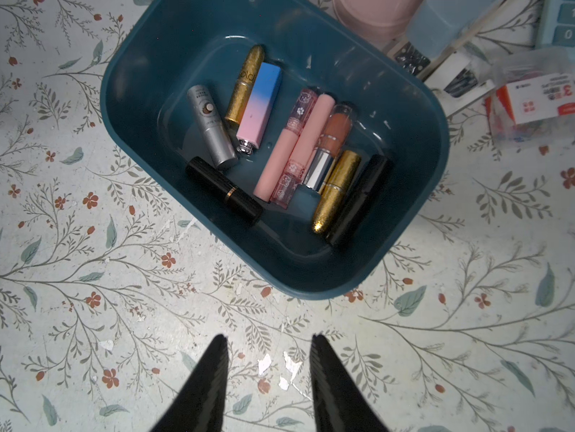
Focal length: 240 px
Report the depth value at pixel <323, 146>. Answer in a sentence.
Answer:
In this image, the depth of pixel <323, 146> is roughly 8.5 in.
Quick one: depth of pixel <480, 211>? Answer in a sentence.
Answer:
The camera sees pixel <480, 211> at a depth of 9.0 in.
how far away is pixel <225, 416> from the camera in this shot
Answer in a sentence.
Answer:
The depth of pixel <225, 416> is 9.0 in.
How far does the camera sit from pixel <211, 328>? Answer in a sentence.
Answer:
From where the picture was taken, pixel <211, 328> is about 9.2 in away.
Measure pixel <480, 211> to pixel <513, 62>, straight line. Tell me briefly.
Answer:
Straight-line distance, pixel <480, 211> to pixel <513, 62>: 4.6 in.
Guess how far pixel <513, 62> is from the lens. Answer in a sentence.
Answer:
The camera sees pixel <513, 62> at a depth of 8.3 in.
